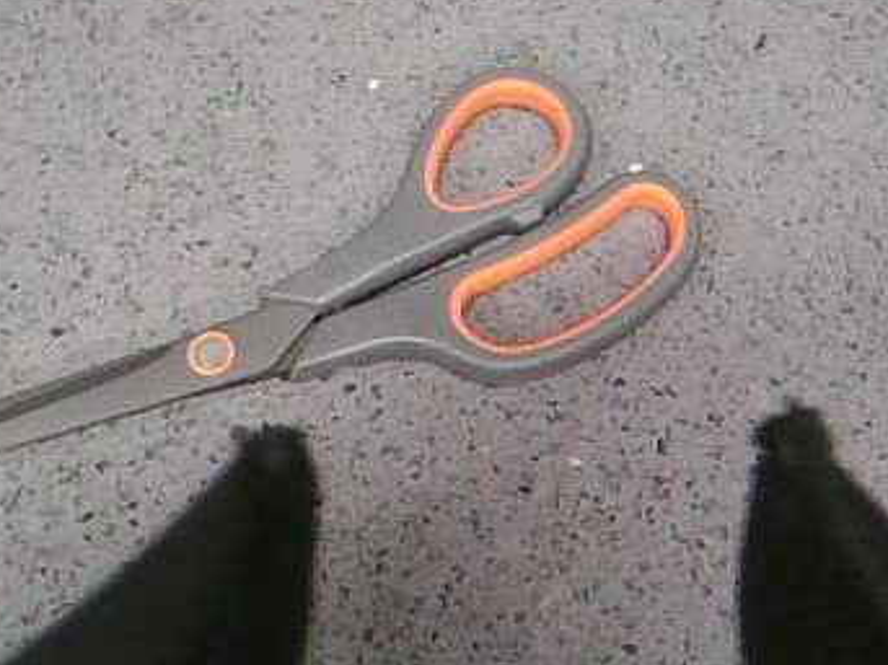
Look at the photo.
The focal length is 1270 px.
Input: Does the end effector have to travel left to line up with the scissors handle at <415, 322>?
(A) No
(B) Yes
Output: B
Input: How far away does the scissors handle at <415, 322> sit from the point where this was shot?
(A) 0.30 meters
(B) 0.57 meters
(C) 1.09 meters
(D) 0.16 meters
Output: A
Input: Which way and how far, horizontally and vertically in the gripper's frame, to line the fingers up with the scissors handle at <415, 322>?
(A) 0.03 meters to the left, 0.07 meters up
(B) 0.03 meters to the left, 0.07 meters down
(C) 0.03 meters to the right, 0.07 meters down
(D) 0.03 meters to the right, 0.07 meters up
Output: B
